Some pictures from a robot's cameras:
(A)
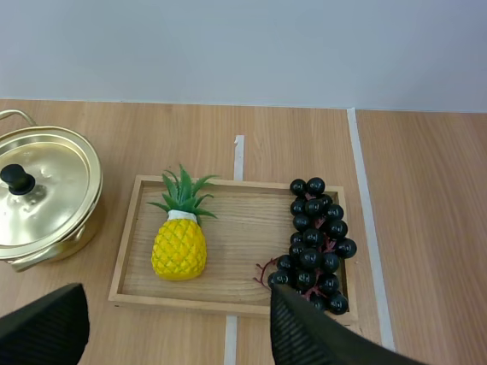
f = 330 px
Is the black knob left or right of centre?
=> Left.
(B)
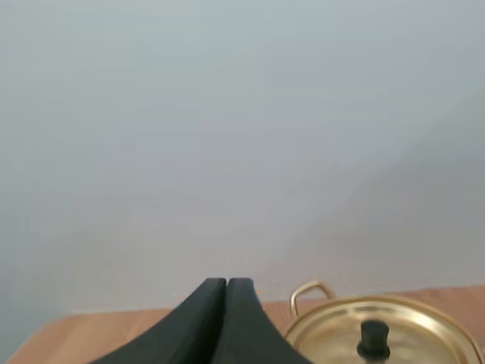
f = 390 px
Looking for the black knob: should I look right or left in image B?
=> Right.
